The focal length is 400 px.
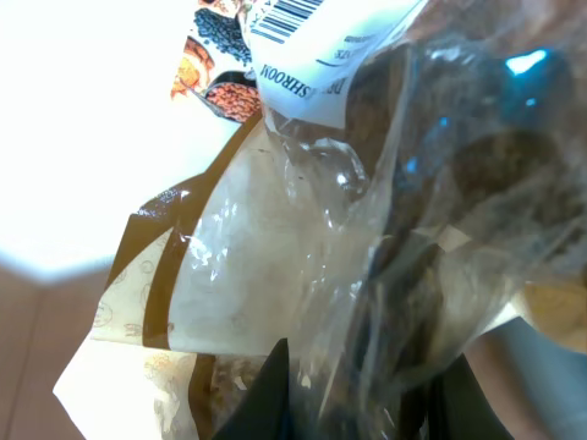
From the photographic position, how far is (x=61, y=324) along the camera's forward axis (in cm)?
62.0

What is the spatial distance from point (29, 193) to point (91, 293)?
0.171 m

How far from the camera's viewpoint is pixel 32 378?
0.588m

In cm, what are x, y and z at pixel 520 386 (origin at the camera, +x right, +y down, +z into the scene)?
(23.8, 17.5, 39.2)

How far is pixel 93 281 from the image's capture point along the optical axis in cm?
64.2

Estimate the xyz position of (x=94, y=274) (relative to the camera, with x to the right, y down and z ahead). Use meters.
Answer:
(-0.307, 0.085, 0.648)

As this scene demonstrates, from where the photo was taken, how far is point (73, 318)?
0.619 meters

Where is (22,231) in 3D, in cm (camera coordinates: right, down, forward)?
(-39.3, 1.7, 61.6)

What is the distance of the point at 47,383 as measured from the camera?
0.576m

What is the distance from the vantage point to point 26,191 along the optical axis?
1.799ft

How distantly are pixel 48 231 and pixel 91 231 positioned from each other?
0.057 meters

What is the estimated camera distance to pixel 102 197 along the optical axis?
57.4 centimetres

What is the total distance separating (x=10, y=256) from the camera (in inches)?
24.99

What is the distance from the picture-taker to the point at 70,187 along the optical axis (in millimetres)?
549
